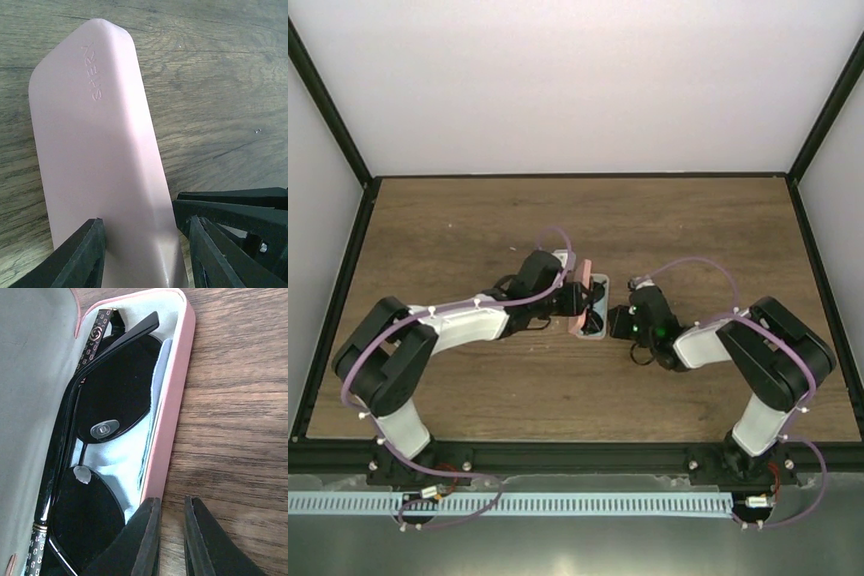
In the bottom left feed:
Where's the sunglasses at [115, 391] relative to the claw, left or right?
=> Left
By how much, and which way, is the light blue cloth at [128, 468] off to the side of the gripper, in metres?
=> Left: 0.020 metres
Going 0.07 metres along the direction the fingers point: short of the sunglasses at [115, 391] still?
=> No
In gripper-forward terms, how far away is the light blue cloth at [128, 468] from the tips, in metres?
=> Approx. 0.023 metres
